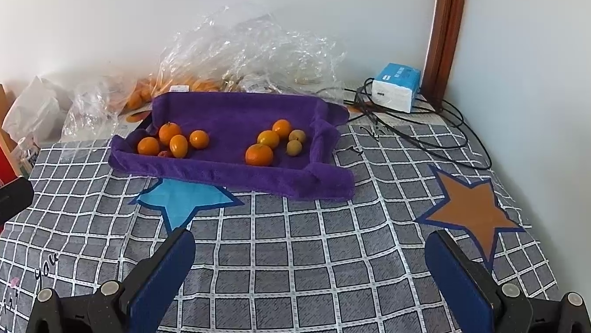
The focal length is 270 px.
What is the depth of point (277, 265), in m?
0.28
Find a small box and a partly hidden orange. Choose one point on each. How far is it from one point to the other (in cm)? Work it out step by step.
Small box: pixel (396, 86), depth ≈ 52.8 cm
Partly hidden orange: pixel (259, 154), depth ≈ 38.7 cm
Difference in the image plane ≈ 28.6 cm
Depth difference = 52.8 - 38.7 = 14.1 cm
Distance = √(difference in the image plane² + depth difference²) = √(28.6² + 14.1²) = 31.9 cm
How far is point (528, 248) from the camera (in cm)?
29.2
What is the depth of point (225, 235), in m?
0.31
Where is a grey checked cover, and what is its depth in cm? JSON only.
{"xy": [320, 297], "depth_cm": 25.6}
